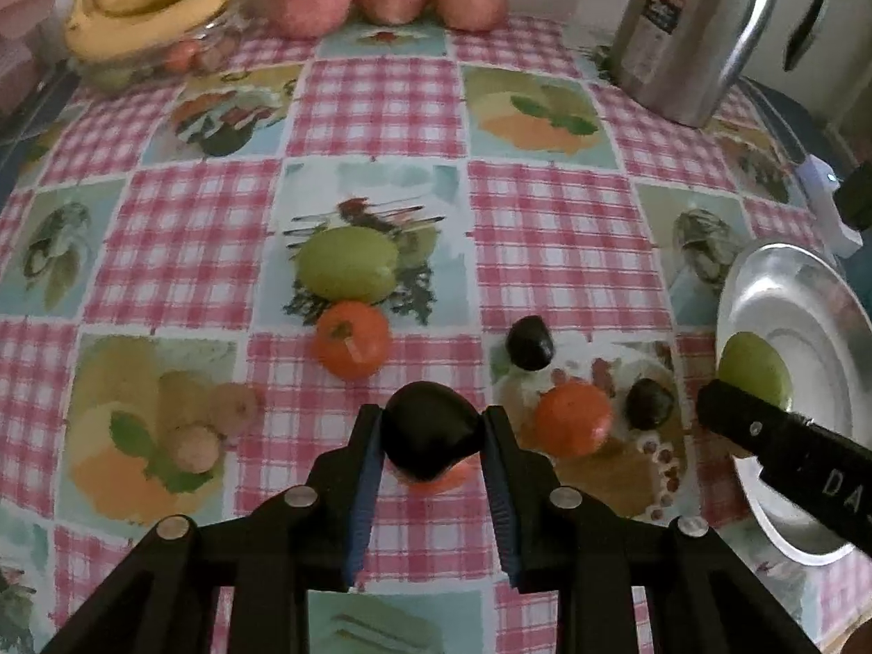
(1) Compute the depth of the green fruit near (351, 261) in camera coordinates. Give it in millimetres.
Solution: 200 mm
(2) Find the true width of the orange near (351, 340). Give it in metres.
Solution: 0.034 m
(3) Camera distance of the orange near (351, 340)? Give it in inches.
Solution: 7.2 in
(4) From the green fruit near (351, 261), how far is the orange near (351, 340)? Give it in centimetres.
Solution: 4.0 cm
